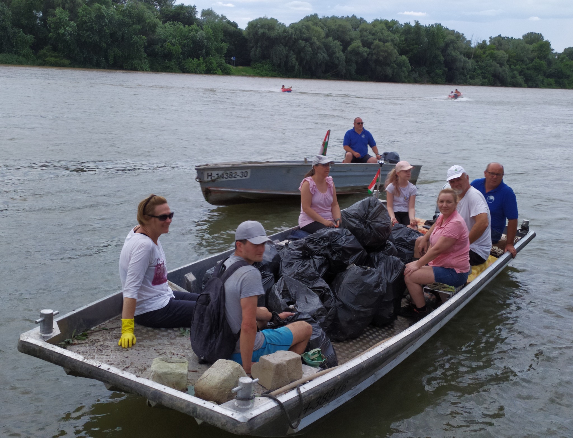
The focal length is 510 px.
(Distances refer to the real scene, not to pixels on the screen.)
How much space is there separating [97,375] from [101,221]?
6.35 metres

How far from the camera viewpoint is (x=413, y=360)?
525 cm

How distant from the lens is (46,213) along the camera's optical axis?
31.0 ft

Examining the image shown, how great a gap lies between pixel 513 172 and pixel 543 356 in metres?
12.3

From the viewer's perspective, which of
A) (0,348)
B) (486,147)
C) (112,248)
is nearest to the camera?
(0,348)

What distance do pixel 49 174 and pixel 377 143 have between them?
12647 millimetres

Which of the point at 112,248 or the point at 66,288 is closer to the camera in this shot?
the point at 66,288

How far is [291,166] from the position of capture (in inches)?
398

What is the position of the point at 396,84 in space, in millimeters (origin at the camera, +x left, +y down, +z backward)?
(-17079, -20790, -79312)

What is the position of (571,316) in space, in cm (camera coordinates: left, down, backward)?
(-357, 122, -640)

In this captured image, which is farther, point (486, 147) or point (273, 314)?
point (486, 147)

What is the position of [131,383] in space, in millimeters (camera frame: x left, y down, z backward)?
(970, 1029, -3209)

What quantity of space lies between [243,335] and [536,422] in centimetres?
285

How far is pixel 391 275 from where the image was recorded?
16.8 feet

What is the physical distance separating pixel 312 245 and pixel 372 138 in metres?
6.02

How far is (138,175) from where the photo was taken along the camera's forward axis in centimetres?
1301

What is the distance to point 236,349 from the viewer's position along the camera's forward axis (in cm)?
358

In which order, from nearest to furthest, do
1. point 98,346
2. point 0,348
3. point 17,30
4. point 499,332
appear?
1. point 98,346
2. point 0,348
3. point 499,332
4. point 17,30

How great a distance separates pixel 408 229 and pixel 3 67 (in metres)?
53.3

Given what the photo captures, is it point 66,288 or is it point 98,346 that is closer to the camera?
point 98,346

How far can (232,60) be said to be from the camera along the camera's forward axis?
78.6 meters

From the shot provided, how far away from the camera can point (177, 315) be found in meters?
4.18

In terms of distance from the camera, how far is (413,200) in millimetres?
7180
